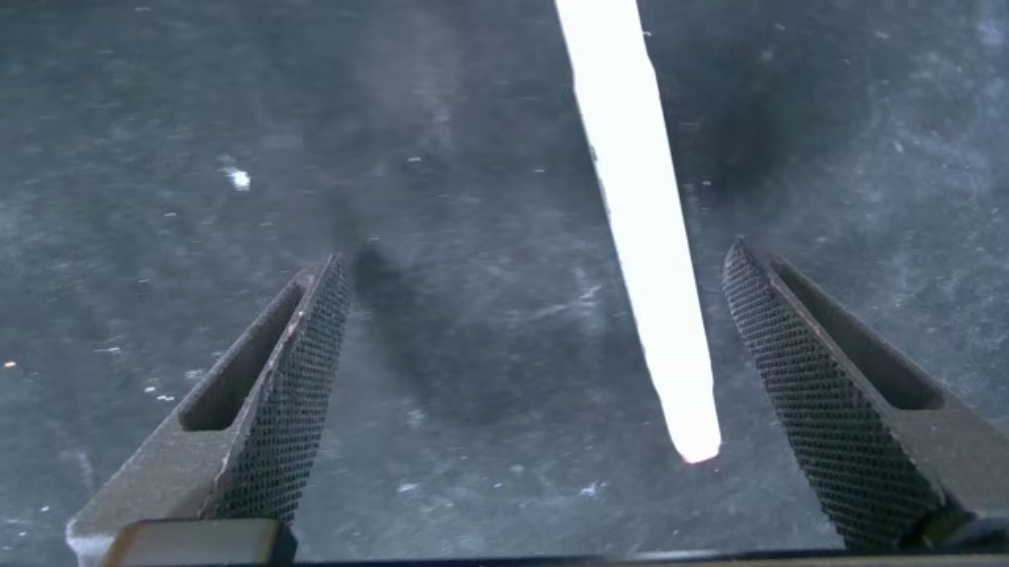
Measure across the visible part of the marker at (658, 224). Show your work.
Actual size ≈ 2.0 cm
Endpoints: (613, 234), (685, 219)
Size in the image = √((685 - 613)² + (234 - 219)²) = 74 px
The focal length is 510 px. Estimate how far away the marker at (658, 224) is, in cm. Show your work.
Depth = focal length · actual size / size in the image = 510 · 2.0 / 74 = 13.8 cm
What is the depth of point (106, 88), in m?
0.112
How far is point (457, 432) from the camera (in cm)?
16.1
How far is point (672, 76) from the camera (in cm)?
12.2
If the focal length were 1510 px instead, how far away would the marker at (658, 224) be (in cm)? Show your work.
Depth = focal length · actual size / size in the image = 1510 · 2.0 / 74 = 40.8 cm
